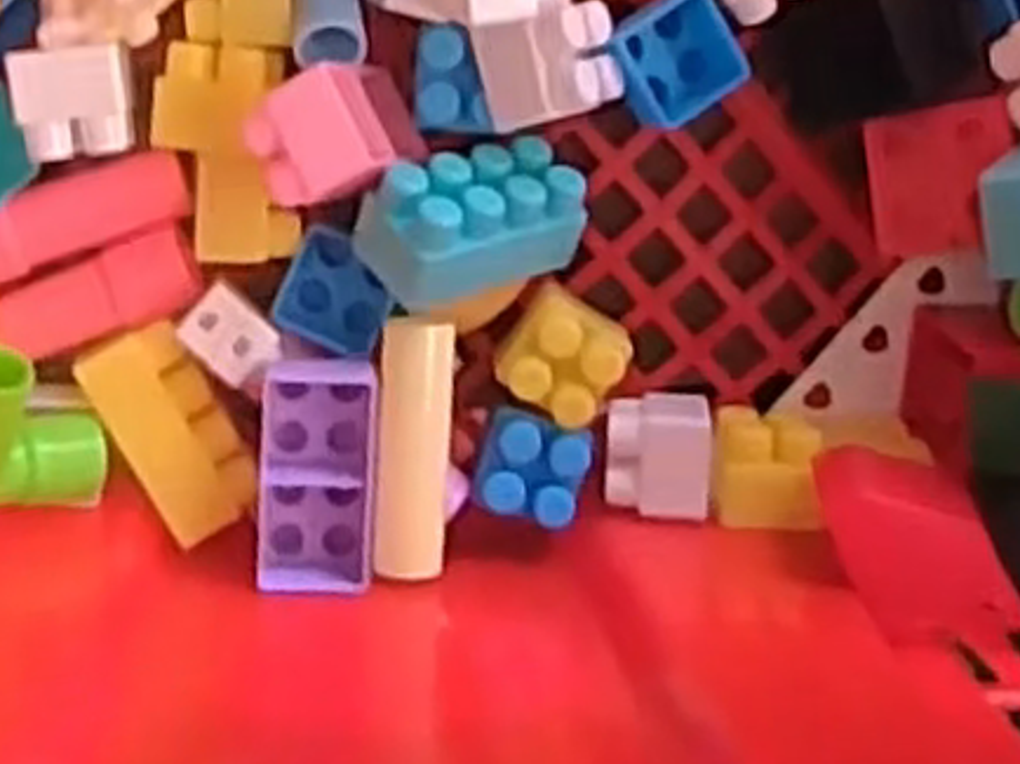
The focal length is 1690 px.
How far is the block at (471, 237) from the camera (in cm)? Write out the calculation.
Endpoints: (353, 228), (586, 228)
Physical span ≈ 5.0 cm
Span in pixels = 586 - 353 = 233 px
Depth = focal length * physical span / span in pixels = 1690 * 5.0 / 233 = 36.3 cm
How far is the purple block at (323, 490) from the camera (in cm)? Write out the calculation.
Endpoints: (320, 359), (311, 595)
Physical span ≈ 5.2 cm
Span in pixels = sqrt((320 - 311)^2 + (595 - 359)^2) = 236 px
Depth = focal length * physical span / span in pixels = 1690 * 5.2 / 236 = 37.2 cm
